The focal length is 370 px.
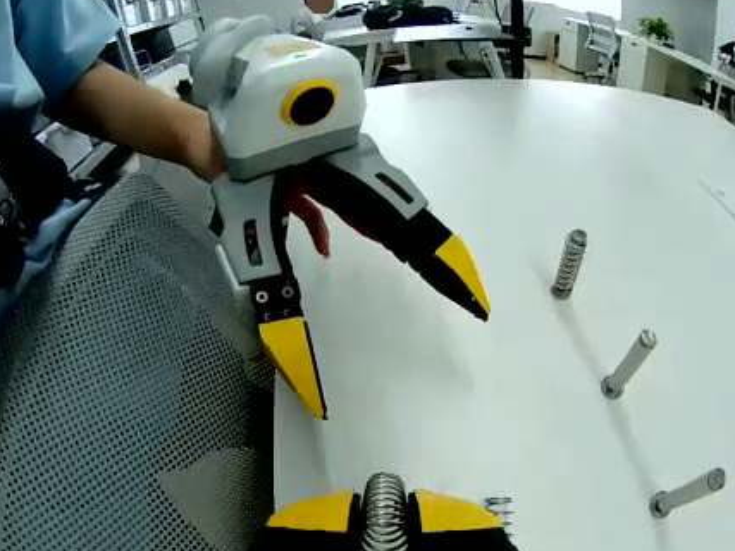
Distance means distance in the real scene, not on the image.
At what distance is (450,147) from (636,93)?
2.207 ft

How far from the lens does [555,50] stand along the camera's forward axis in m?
3.439

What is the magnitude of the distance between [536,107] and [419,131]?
0.239 m

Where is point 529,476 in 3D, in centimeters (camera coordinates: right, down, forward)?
(8.8, 10.8, 16.2)

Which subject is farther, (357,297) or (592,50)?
(592,50)

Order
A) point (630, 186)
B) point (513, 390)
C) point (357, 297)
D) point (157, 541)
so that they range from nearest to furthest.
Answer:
point (157, 541)
point (513, 390)
point (357, 297)
point (630, 186)

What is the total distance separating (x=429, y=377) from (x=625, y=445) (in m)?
0.134

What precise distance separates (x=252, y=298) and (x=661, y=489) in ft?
0.837

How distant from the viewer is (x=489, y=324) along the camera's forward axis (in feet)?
0.783

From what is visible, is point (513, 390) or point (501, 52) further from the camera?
point (501, 52)

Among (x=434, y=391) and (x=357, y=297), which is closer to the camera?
(x=434, y=391)

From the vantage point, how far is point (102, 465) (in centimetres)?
13.7

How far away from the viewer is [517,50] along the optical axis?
0.800 m

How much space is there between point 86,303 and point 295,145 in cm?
15.0

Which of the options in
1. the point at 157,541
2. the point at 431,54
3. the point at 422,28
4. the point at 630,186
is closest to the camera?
the point at 157,541

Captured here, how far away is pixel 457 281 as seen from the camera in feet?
0.636

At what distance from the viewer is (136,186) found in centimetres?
20.8

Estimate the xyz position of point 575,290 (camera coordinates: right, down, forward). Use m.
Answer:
(0.161, 0.007, 0.249)

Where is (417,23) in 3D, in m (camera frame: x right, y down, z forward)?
(0.254, -1.451, 1.691)

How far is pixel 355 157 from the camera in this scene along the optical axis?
0.659 ft

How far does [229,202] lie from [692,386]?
320mm

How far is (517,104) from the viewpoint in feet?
1.811

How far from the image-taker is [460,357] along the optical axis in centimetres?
22.4
